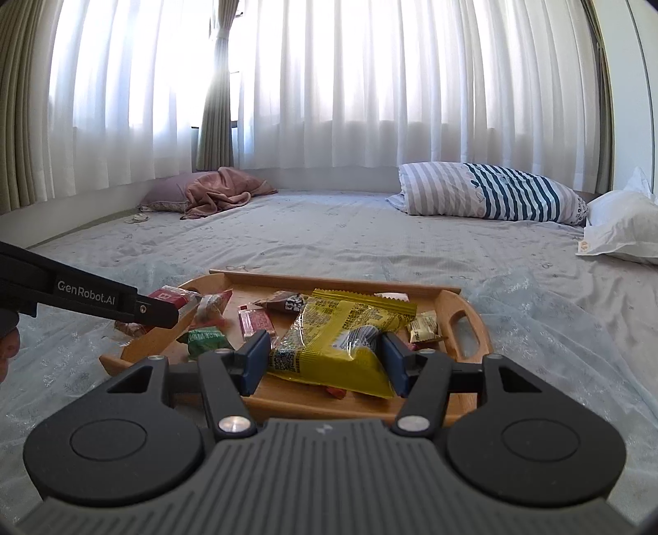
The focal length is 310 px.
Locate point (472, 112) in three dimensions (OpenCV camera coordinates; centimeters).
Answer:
(76.9, -79.0, 134.7)

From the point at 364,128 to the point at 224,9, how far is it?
1194mm

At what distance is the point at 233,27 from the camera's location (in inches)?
56.91

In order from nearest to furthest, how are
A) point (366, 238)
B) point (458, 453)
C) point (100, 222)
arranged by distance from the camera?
point (458, 453), point (366, 238), point (100, 222)

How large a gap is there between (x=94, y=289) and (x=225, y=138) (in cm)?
172.4

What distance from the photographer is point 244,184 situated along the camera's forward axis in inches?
57.28

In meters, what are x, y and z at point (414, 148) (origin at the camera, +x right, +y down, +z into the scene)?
(0.467, -0.603, 1.505)

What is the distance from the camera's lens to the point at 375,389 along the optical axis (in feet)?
0.389

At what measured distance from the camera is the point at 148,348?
0.893 ft

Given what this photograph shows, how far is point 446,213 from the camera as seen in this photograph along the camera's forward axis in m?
1.077

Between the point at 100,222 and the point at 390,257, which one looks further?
the point at 100,222

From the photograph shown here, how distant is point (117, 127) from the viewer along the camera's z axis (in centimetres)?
97.6

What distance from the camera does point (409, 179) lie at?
116.4 centimetres

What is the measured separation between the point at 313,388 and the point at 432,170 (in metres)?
1.153

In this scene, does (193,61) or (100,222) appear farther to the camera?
(193,61)

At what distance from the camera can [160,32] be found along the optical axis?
1.038 meters

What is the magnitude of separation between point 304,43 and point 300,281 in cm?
161.8
